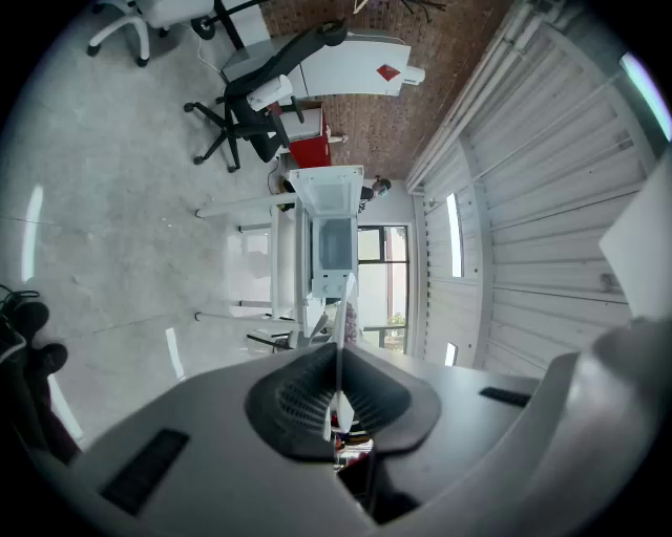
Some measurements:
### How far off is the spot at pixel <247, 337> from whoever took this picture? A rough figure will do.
4 feet

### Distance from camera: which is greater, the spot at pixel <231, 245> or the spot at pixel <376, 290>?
the spot at pixel <376, 290>

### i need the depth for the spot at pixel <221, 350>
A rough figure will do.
3 feet

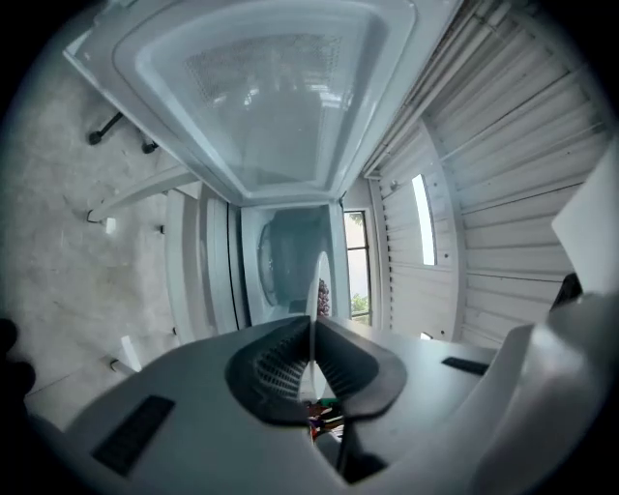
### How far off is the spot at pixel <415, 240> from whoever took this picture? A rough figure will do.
7 feet

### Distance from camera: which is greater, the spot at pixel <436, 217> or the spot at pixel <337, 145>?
the spot at pixel <436, 217>

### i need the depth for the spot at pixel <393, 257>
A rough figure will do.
9 feet

